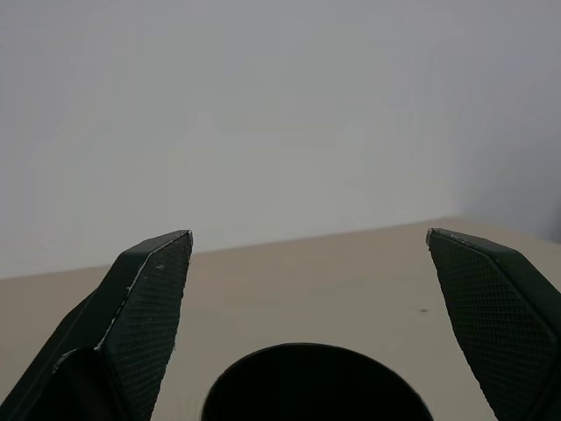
Kindly provide the distance between the point at <540, 306> and the point at <519, 169>. In centimeters, please. Round it. 95
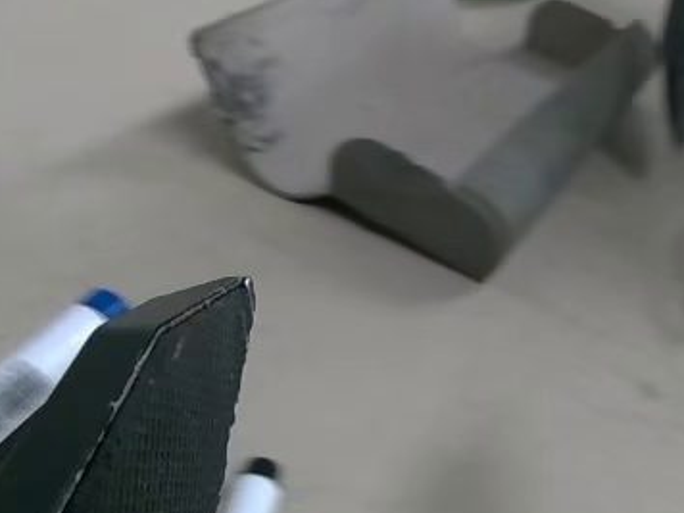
Kindly provide the distance between the point at <579, 95> and the point at <540, 333>. In centimeters, please. Round it. 9
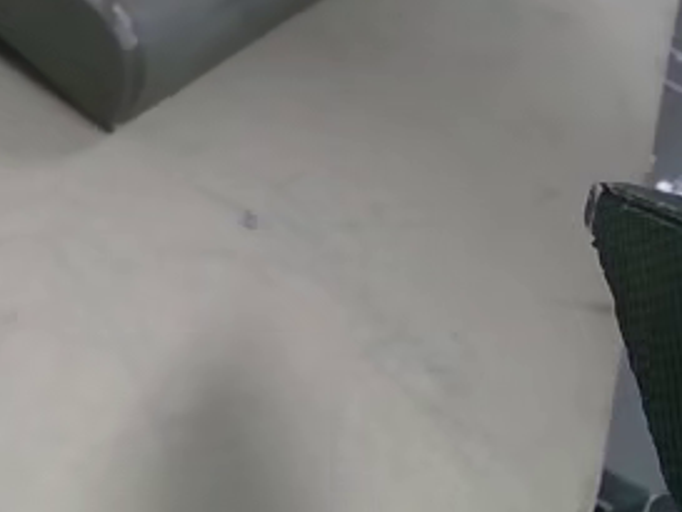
Kindly provide the distance between the point at <488, 231> and the point at <206, 26>. In centimeters, please. Round it. 7
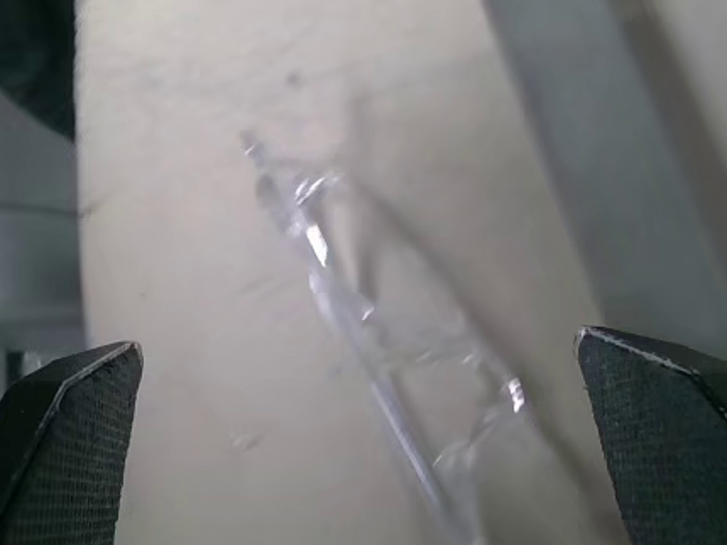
Kindly provide the distance between the point at <379, 401> and the point at <628, 506>. In centimeters, please. Round it. 6
